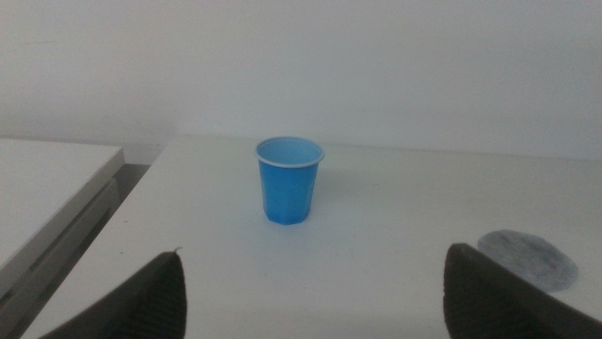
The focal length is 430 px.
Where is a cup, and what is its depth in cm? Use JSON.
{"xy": [289, 179], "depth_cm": 42.0}
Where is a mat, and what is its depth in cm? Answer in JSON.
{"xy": [529, 259], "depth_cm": 42.3}
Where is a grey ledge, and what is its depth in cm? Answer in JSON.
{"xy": [47, 201], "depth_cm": 47.6}
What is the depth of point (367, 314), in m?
0.35
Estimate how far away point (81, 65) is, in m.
0.62
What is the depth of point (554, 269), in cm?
41.1
